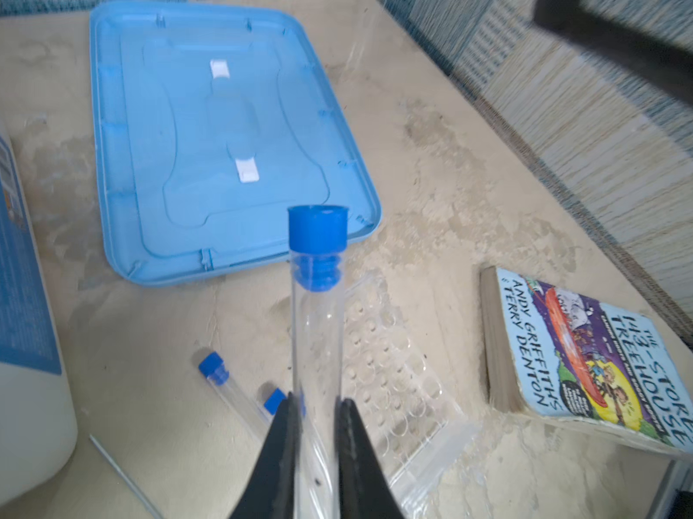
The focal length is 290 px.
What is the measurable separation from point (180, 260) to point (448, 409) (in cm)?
25.5

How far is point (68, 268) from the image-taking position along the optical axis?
0.674 ft

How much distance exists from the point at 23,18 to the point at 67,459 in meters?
0.416

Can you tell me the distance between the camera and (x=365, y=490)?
0.204 feet

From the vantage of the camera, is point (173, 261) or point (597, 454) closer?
point (173, 261)

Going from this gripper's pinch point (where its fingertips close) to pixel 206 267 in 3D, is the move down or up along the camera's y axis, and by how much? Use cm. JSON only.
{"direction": "up", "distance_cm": 4.2}

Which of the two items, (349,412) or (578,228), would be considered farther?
(578,228)

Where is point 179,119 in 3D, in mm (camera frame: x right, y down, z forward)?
(-171, -134, 279)

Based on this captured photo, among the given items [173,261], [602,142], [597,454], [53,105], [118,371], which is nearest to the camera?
[118,371]

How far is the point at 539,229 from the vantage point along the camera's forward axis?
0.392m

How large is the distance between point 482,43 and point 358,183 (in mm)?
350

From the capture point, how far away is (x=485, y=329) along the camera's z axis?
30.0 centimetres

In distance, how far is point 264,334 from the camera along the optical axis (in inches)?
9.24

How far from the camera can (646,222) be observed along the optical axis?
1.360ft

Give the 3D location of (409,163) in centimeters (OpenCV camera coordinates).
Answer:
(7.6, -11.2, 36.6)

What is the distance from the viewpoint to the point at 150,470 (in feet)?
0.593

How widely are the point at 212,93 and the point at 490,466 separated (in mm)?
426

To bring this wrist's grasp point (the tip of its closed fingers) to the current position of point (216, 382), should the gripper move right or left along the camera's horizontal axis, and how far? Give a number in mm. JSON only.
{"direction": "left", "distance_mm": 86}

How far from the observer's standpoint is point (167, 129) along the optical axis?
27.0 centimetres

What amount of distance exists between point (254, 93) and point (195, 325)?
0.251 m

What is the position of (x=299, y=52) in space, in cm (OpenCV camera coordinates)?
(-6.4, -25.9, 37.7)

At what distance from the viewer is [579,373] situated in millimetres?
285

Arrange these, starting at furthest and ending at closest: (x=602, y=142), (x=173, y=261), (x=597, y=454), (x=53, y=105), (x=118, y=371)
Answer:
1. (x=602, y=142)
2. (x=597, y=454)
3. (x=53, y=105)
4. (x=173, y=261)
5. (x=118, y=371)

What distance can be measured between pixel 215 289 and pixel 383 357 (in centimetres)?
15.4

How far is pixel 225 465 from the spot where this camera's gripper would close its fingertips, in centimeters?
14.9

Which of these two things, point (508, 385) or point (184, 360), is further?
point (508, 385)

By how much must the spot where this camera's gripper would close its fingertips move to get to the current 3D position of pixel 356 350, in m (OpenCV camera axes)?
(0.017, 0.025, 0.158)
